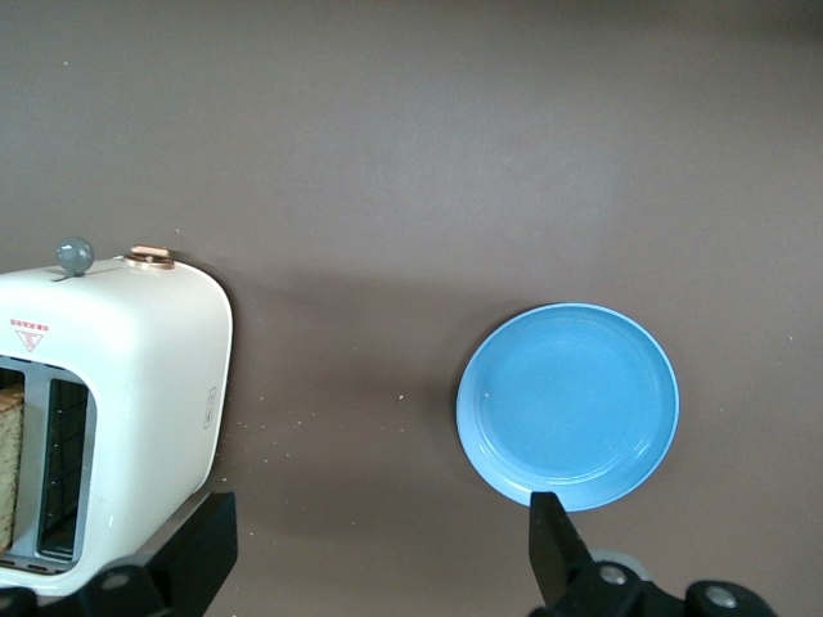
horizontal and vertical fingertip correction for the white toaster at pixel column 122, row 386 ... Left: 17.5 centimetres and up: 0.3 centimetres.
left/right shift for the blue plate at pixel column 567, row 405 ... Right: 15.3 centimetres.
gripper approach offset of the blue plate at pixel column 567, row 405 ... 30.1 centimetres.
remaining stroke from the gripper tips to the white toaster at pixel column 122, row 386 ... 14.9 centimetres.
